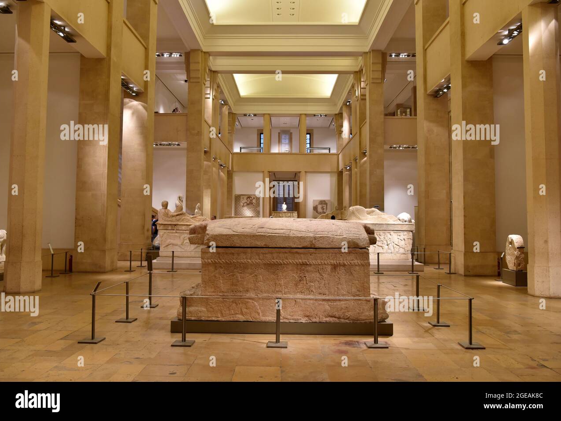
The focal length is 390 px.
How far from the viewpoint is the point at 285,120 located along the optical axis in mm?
31486

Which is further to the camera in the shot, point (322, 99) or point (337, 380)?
point (322, 99)

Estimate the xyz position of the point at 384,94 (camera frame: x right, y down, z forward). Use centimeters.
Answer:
(642, -711, 2412)

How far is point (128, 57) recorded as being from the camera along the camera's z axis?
11118 mm

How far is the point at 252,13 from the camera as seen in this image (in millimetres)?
16777

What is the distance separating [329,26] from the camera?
17.1 metres

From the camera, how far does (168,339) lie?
4402 mm

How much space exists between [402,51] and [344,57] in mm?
3207

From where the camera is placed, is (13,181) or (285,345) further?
(13,181)

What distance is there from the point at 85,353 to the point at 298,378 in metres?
2.19

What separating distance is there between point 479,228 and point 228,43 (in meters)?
13.4

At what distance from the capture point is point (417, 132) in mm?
12953

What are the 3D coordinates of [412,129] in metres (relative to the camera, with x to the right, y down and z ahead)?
(5.70, -3.48, 16.99)

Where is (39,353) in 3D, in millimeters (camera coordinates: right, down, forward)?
(-2399, 1426, 3892)

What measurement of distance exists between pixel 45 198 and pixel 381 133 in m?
12.6

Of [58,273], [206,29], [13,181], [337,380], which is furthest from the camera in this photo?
[206,29]

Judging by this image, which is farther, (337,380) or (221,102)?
(221,102)

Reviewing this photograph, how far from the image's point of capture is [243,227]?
4.92 m

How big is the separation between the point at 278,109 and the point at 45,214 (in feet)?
62.6

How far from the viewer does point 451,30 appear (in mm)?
10226

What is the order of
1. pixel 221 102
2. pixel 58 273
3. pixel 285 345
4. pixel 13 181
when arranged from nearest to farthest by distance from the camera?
pixel 285 345
pixel 13 181
pixel 58 273
pixel 221 102

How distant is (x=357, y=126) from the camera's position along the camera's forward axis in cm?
1942

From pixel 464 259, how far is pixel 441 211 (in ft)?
9.56
